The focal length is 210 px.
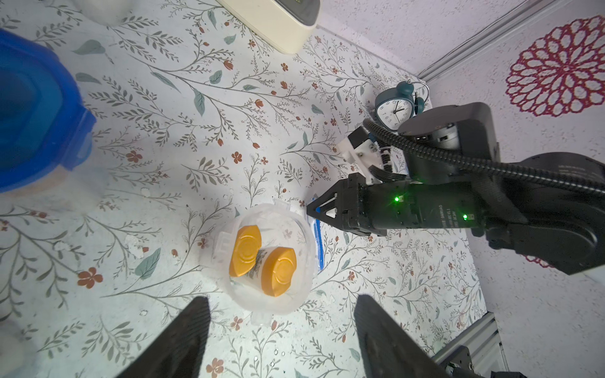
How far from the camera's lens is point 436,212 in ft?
0.698

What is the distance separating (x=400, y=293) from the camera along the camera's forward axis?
428mm

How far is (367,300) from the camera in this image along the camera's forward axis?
8.5 centimetres

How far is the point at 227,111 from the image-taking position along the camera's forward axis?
31.8cm

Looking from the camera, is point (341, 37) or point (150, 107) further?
point (341, 37)

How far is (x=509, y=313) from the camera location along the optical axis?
585 millimetres

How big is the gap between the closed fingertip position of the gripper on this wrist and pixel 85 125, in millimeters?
148

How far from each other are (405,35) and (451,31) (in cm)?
13.6

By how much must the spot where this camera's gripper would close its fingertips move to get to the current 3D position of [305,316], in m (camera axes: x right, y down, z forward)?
(0.026, 0.128, 0.216)

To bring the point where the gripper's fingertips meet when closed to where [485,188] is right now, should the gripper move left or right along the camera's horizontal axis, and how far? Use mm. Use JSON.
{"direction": "right", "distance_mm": 162}

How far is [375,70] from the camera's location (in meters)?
0.563

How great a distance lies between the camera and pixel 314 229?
352 millimetres

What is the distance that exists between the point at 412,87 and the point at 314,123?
24.8 centimetres

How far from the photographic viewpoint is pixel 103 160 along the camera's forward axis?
0.231m

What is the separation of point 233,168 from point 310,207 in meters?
0.131

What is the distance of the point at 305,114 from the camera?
0.399 metres

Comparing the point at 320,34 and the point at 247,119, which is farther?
the point at 320,34

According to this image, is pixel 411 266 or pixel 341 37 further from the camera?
pixel 341 37

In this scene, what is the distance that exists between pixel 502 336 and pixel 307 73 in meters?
0.851

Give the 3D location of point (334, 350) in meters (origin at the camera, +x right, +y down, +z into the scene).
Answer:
(0.072, 0.233, 0.323)

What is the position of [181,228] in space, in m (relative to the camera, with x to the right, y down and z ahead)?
(-0.128, 0.047, 0.255)

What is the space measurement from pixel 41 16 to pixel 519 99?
0.970m

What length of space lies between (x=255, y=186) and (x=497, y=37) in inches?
31.93

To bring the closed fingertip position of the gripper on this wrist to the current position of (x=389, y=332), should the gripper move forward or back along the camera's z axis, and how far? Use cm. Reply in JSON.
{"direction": "back", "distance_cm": 2.7}

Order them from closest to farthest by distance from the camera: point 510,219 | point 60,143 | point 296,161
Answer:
1. point 60,143
2. point 510,219
3. point 296,161

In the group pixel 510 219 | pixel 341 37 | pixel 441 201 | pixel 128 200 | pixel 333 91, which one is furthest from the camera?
pixel 341 37

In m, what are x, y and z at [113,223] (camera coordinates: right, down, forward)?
(-0.185, 0.036, 0.225)
